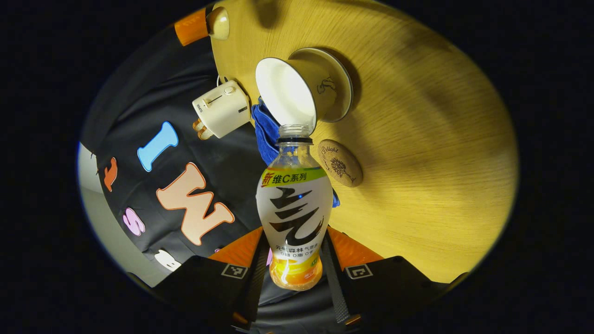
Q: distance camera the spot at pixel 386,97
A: 9.3 cm
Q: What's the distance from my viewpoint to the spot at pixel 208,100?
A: 31.1 cm
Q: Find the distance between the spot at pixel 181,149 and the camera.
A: 53.8 cm
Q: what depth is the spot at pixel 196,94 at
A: 52.2 cm
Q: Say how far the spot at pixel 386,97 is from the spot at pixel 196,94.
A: 80.7 cm
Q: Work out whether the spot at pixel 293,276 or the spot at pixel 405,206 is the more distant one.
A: the spot at pixel 405,206
